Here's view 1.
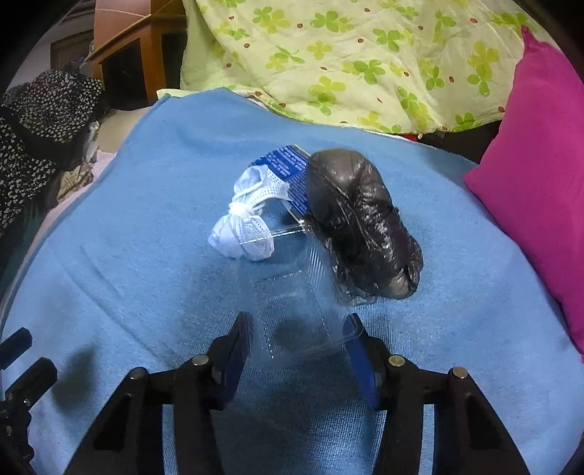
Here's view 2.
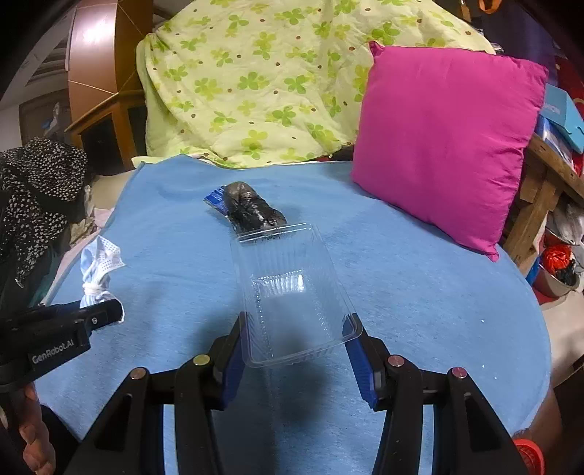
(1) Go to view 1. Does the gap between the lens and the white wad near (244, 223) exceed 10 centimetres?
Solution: Yes.
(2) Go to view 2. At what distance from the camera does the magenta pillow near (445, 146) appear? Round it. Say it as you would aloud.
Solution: Twenty-five centimetres.
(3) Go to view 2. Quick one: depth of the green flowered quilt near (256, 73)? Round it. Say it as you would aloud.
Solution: Seventy centimetres.
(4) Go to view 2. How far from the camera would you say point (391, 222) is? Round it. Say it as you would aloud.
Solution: Thirty-seven centimetres.
